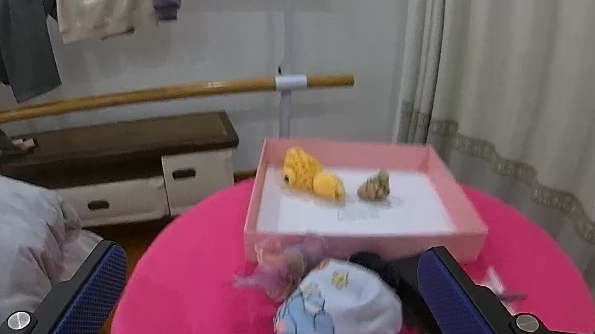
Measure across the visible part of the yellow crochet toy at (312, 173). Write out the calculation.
Real size ≈ 9.5 cm
Opposite edges: (283, 164), (342, 182)
Apparent size = √((342 - 283)² + (182 - 164)²) = 62 px
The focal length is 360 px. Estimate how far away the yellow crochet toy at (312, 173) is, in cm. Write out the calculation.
Distance from the camera = focal length · real size / apparent size = 360 · 9.5 / 62 = 55.2 cm
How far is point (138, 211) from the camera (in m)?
1.454
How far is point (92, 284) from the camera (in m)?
0.089
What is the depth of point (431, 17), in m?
1.457
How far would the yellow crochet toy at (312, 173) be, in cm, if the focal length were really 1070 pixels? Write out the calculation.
Distance from the camera = focal length · real size / apparent size = 1070 · 9.5 / 62 = 164.0 cm
